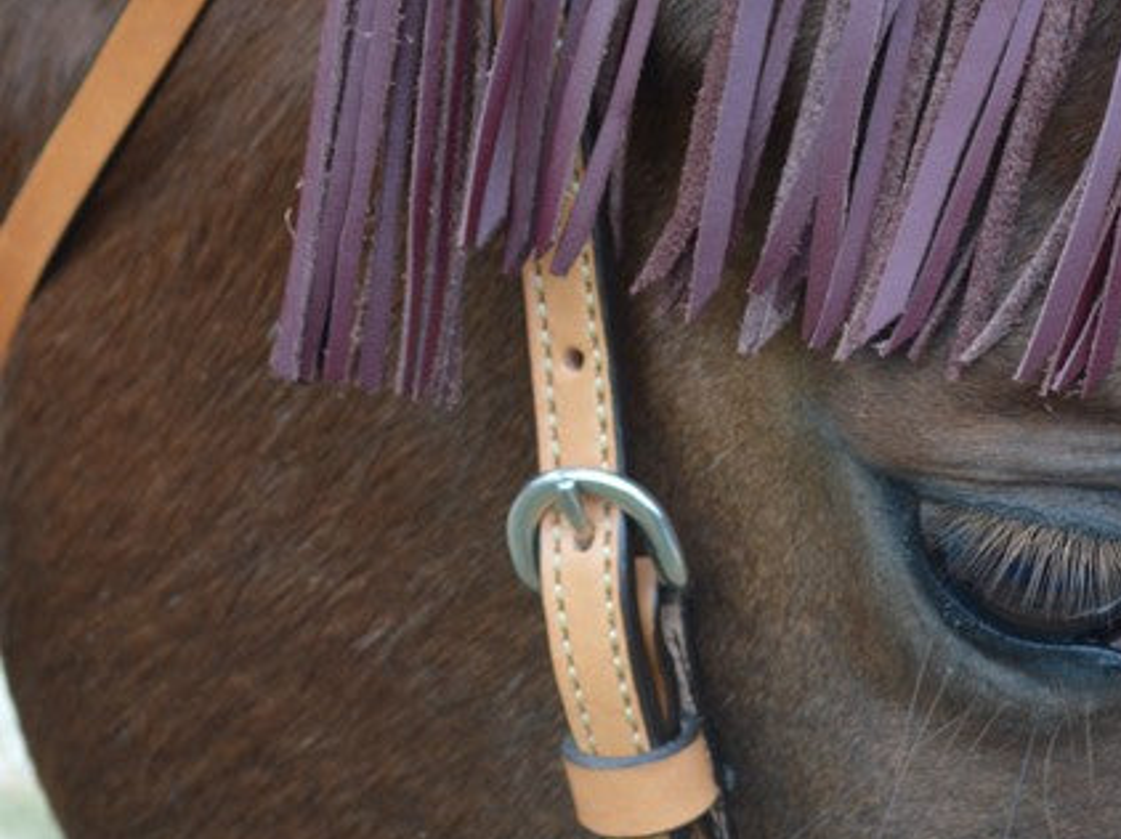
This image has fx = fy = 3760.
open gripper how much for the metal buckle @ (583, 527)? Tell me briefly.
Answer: 2.8 centimetres or so.
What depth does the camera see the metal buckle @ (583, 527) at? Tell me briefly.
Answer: Depth: 63.9 centimetres.
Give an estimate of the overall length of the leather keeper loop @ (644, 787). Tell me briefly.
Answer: 2.5 centimetres end to end.
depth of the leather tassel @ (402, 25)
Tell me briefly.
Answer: Approximately 61.8 centimetres.
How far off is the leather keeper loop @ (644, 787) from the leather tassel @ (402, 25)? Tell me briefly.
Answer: ~13.7 centimetres
